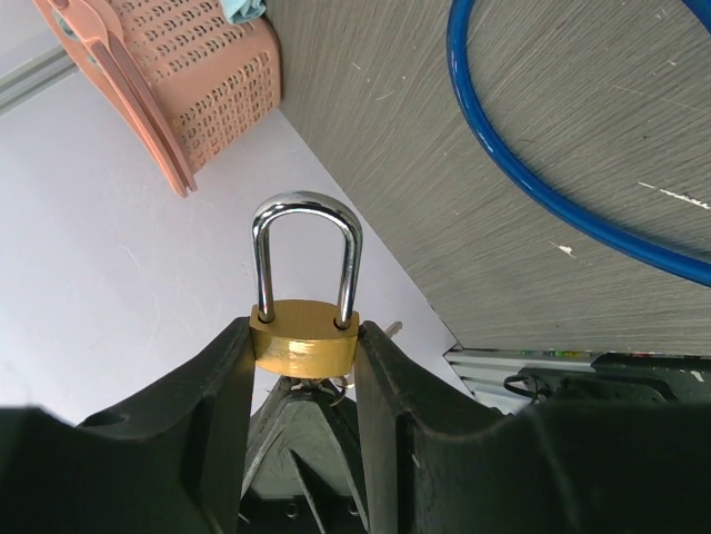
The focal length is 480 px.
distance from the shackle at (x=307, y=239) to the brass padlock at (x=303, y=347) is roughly 24.3 inches
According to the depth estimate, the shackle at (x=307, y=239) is 29.5 inches from the camera.
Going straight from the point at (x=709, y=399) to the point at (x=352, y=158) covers 16.0 inches.
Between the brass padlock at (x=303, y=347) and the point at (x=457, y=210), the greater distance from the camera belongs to the point at (x=457, y=210).
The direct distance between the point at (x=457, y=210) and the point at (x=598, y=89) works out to 8.0 inches.
